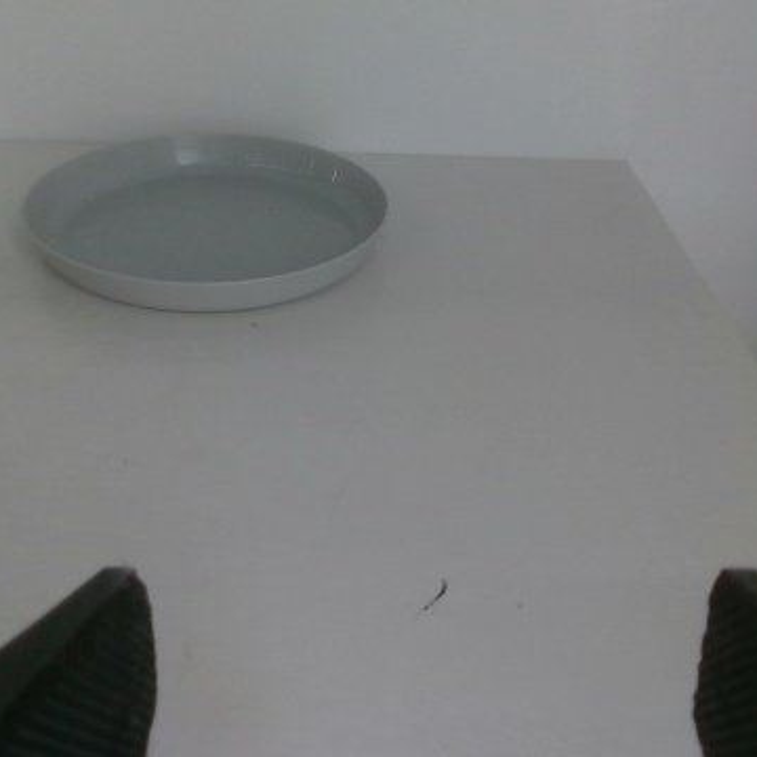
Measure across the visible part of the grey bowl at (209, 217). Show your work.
Physical span ≈ 18.3 cm
Edge pixels: (24, 223), (383, 223)
Span in pixels = 383 - 24 = 359 px
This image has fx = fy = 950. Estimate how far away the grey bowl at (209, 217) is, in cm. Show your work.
Depth = focal length · physical span / span in pixels = 950 · 18.3 / 359 = 48.4 cm
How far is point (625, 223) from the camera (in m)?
0.550
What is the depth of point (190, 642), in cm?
29.1
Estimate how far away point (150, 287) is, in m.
0.435
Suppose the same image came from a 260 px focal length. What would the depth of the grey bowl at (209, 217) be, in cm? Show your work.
Depth = focal length · physical span / span in pixels = 260 · 18.3 / 359 = 13.3 cm
